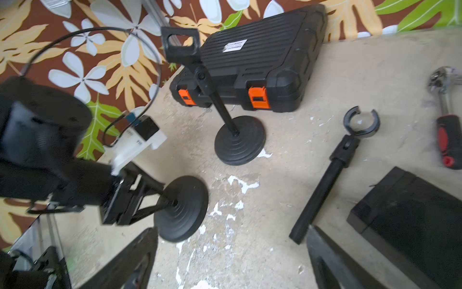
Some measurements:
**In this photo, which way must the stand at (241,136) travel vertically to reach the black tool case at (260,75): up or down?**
Up

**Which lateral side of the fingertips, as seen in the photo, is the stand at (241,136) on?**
Right

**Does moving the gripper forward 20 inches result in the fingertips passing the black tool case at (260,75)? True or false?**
True

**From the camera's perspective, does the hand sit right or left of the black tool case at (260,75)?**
Left

